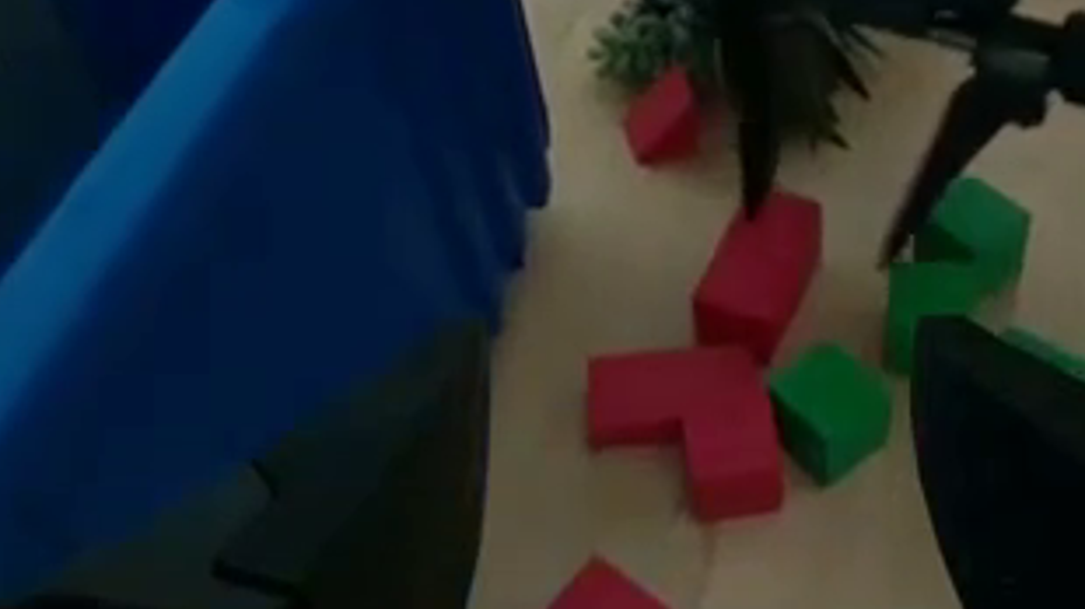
the green block near (x=831, y=393) est. width:
3.9 cm
